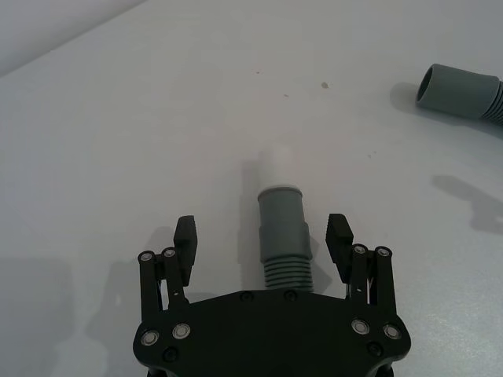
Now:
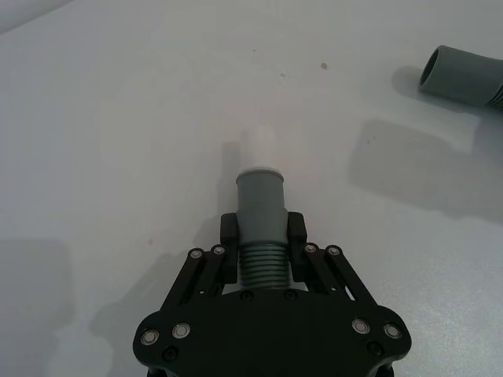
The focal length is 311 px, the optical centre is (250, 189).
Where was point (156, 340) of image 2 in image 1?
on the gripper
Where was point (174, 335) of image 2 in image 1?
on the gripper
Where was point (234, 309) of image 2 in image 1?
on the gripper
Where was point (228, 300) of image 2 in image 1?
on the gripper
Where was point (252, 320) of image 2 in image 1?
on the gripper
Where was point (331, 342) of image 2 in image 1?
on the gripper
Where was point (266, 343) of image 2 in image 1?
on the gripper
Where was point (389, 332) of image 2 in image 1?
on the gripper
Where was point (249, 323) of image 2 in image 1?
on the gripper
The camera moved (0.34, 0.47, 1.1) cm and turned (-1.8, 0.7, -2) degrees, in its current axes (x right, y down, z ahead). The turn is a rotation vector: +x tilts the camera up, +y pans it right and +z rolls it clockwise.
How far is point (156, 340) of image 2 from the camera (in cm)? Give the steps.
Match in image 1: it moves with the camera, so can't triangulate
Depth by eye ≈ 9.8 cm
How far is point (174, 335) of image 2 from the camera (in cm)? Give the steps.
Match in image 1: it moves with the camera, so can't triangulate
Depth by eye ≈ 10.0 cm
